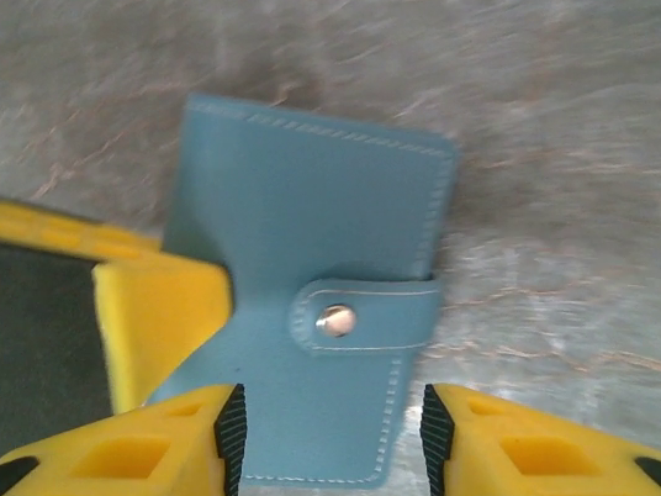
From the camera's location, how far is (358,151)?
0.403 ft

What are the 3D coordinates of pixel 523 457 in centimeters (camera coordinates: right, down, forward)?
(2.8, 3.1, 7.2)

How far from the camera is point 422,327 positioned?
13.9 centimetres

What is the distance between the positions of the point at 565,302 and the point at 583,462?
8.7 cm

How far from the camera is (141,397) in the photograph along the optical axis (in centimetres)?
10.7

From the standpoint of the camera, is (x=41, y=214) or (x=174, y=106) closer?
(x=41, y=214)

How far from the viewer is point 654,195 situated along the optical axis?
13.2 cm

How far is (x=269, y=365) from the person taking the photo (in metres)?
0.14

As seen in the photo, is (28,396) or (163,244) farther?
(163,244)

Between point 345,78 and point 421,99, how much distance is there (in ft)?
0.08

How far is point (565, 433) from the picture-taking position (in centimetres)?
7.1

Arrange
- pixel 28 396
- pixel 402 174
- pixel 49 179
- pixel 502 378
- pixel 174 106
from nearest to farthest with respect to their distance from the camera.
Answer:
pixel 28 396 → pixel 402 174 → pixel 502 378 → pixel 174 106 → pixel 49 179

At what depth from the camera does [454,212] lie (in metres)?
0.15

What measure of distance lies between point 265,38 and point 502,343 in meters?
0.13

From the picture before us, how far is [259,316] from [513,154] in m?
0.09

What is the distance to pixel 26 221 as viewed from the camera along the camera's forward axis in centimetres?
11.4

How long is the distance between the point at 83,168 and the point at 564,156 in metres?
0.17

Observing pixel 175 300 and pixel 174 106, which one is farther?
pixel 174 106

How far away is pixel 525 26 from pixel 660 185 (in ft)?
0.19

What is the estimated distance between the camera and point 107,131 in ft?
0.61

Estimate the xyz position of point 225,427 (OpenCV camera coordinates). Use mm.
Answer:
(-17, 30, 81)

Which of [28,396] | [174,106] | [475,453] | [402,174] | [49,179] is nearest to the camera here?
[475,453]

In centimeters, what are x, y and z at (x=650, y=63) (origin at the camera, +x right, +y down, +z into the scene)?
(8.7, -5.0, 12.7)
